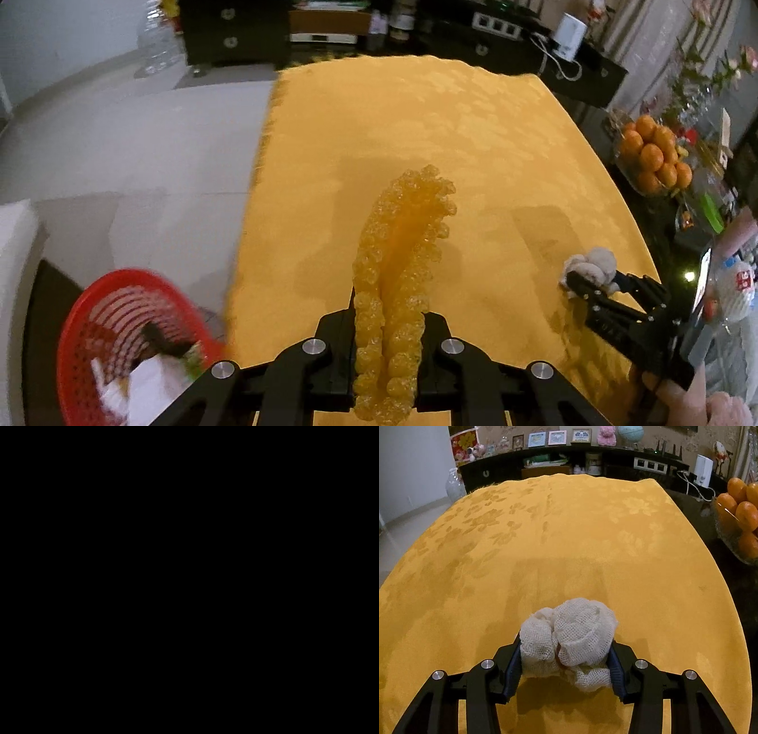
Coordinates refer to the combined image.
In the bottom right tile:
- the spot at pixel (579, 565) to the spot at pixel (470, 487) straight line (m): 1.419
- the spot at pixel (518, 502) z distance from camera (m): 0.305
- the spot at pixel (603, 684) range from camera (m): 0.080
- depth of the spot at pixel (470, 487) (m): 1.098
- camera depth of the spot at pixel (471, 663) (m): 0.110
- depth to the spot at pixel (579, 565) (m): 0.178
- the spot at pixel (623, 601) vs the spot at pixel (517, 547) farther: spot at pixel (517, 547)
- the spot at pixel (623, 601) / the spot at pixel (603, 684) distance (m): 0.081
